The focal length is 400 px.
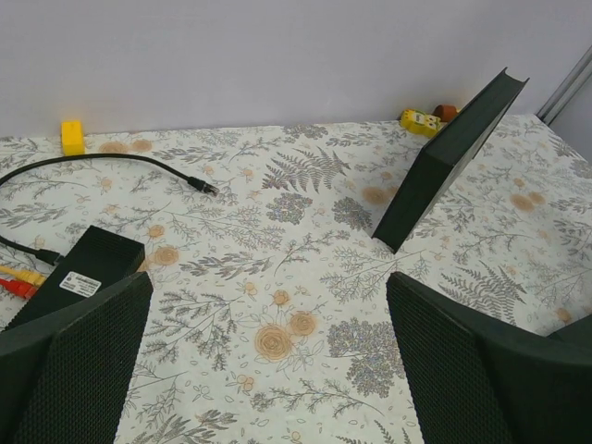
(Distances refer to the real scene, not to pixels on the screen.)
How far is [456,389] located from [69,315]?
0.313 feet

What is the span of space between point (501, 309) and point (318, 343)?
0.834ft

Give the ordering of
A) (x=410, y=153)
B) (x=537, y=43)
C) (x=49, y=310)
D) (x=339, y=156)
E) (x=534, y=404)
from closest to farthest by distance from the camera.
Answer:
1. (x=534, y=404)
2. (x=49, y=310)
3. (x=339, y=156)
4. (x=410, y=153)
5. (x=537, y=43)

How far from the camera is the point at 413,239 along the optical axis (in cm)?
56.4

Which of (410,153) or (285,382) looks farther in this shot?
(410,153)

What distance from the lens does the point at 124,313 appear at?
0.119 m

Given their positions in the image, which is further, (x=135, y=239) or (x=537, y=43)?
(x=537, y=43)

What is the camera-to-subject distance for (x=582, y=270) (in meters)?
0.595

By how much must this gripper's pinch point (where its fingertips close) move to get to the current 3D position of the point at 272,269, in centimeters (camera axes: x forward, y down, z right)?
(33.1, 3.7, -1.9)

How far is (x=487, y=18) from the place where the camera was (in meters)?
0.657

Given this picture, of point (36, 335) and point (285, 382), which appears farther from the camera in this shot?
point (285, 382)

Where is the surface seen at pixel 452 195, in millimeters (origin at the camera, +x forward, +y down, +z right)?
(647, -42, 249)

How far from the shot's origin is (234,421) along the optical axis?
1.183ft

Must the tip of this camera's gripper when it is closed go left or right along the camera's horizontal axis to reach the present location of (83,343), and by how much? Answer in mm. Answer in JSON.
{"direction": "left", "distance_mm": 41}

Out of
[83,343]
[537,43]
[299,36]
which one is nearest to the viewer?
[83,343]

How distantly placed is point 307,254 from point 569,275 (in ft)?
1.266

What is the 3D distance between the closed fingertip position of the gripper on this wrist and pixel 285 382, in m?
0.282

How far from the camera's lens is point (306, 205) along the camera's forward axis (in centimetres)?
56.3

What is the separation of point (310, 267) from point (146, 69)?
342mm

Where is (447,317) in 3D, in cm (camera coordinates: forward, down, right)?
(10.0, 2.4, 3.7)

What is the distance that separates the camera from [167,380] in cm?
37.0

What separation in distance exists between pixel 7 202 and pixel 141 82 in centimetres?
22.8

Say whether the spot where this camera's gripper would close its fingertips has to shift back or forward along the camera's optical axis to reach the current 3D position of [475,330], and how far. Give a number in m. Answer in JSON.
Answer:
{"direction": "back", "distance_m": 0.058}

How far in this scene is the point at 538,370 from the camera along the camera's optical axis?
0.067 m

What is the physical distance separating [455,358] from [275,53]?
555 millimetres

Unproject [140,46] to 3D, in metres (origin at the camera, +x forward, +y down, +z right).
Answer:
(0.498, -0.224, -0.200)

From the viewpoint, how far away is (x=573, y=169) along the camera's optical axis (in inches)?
30.54
